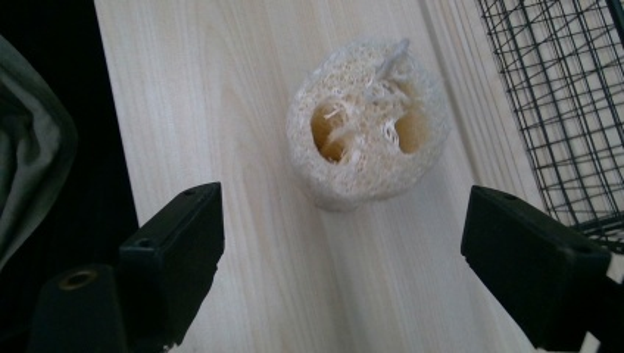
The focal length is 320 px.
teleop here, will the pale loofah sponge located at 367,128 fit between the pads at 1 inch open? Answer: No
